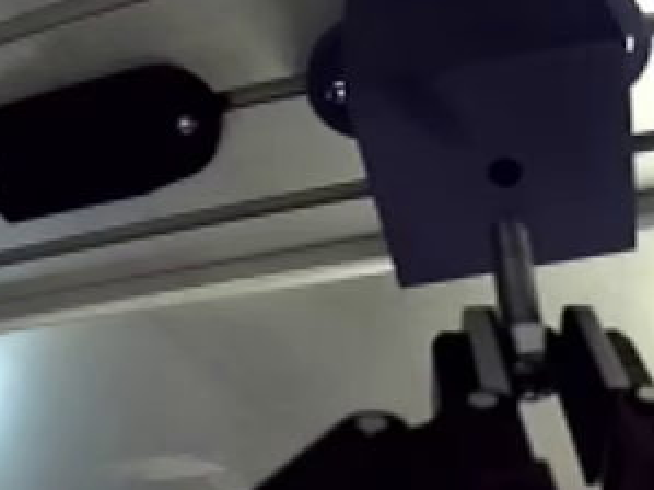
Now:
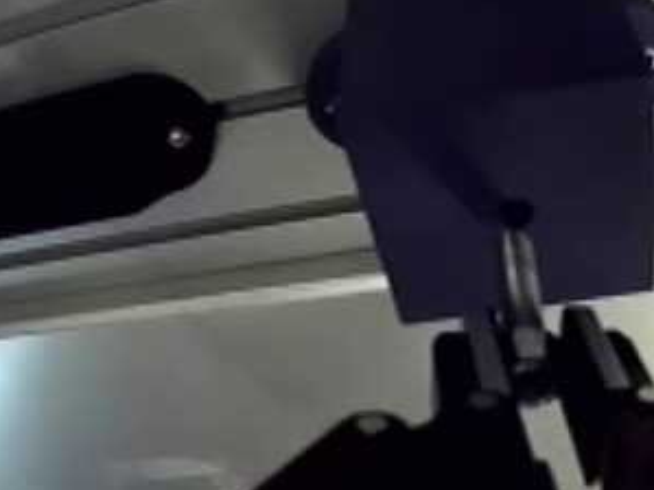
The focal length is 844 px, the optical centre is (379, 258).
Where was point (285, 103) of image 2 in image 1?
[286, 94]
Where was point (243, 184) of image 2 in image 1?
[248, 174]
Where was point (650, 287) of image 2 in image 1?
[631, 247]
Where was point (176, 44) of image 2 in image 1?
[185, 36]
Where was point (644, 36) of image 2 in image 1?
[620, 20]
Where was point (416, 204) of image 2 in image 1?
[413, 165]
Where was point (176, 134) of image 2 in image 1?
[184, 121]
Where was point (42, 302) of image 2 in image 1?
[48, 297]
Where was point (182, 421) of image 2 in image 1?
[182, 417]
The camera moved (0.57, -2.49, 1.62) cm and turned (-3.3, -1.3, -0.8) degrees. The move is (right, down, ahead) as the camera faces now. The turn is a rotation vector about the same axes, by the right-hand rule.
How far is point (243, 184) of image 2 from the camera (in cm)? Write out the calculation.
In image 1: (248, 174)
Lens distortion: small
Without the rotation = (248, 174) rotated by (3.3, 1.3, 0.8) degrees = (268, 123)
Disparity in y = 123 - 184 = -61 px
Pixels from centre = 123 - 258 = -135 px
Depth = (focal length * move down - pixels from centre * move ahead) / disparity = (844 * (-2.49) - (-135) * 1.62) / (-61) = (-2101.56 - (-218.7)) / (-61) = -1882.86 / (-61) = 30.9 cm
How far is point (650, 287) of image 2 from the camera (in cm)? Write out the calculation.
In image 1: (631, 247)
Lens distortion: too large to triangulate
Depth: about 22.9 cm
